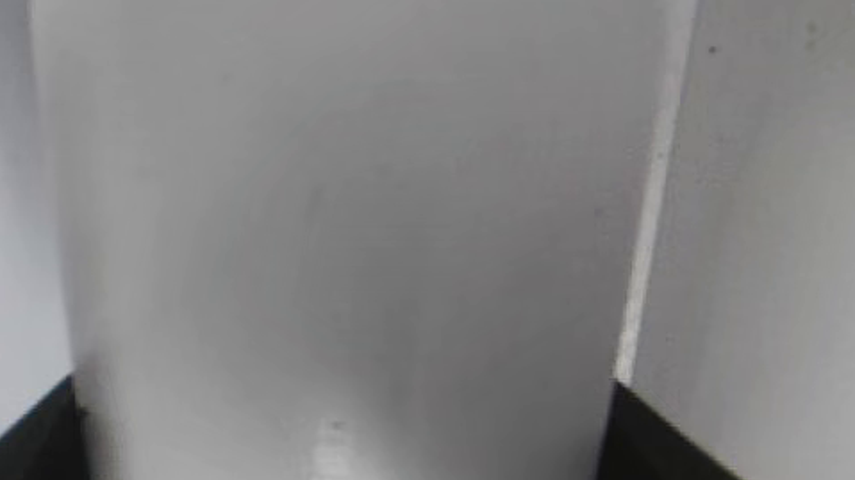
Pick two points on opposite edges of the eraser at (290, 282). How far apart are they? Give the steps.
True span ≈ 6.5 cm
Opposite edges: (68, 282), (625, 282)
Span in the image = 625 - 68 = 557 px
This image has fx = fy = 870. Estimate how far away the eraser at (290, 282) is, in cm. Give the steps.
Depth = focal length × true span / span in the image = 870 × 6.5 / 557 = 10.2 cm
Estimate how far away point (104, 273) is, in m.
0.102
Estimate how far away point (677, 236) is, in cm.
13.9
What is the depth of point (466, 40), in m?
0.090
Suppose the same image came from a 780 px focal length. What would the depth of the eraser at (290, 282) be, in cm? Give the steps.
Depth = focal length × true span / span in the image = 780 × 6.5 / 557 = 9.1 cm
